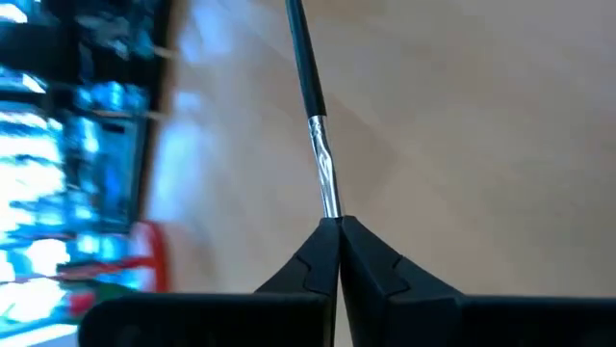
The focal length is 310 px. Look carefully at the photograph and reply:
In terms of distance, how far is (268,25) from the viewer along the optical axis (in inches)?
10.14

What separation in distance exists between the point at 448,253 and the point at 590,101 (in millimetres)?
81

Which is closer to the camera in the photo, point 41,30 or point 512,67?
point 512,67

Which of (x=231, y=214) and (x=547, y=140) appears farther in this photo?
(x=231, y=214)

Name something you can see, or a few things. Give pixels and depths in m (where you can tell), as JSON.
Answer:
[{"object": "silver ferrule", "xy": [328, 197]}, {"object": "dark handle", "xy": [303, 58], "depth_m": 0.131}]

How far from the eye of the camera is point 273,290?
5.8 cm

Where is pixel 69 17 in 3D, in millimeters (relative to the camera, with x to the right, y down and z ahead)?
(-324, -213, 414)

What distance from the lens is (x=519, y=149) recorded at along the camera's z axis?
0.12 m

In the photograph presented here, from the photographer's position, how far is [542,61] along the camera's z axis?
117mm

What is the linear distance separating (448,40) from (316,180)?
11.6cm

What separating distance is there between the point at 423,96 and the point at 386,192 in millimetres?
54

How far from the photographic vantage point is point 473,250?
0.14m

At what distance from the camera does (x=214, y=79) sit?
0.34 metres

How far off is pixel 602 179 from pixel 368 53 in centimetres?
12.3

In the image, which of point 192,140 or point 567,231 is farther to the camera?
point 192,140

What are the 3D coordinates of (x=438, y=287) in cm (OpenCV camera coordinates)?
(2.4, 2.1, 5.9)

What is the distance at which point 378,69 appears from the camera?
0.17m

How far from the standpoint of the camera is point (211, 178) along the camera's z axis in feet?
1.18
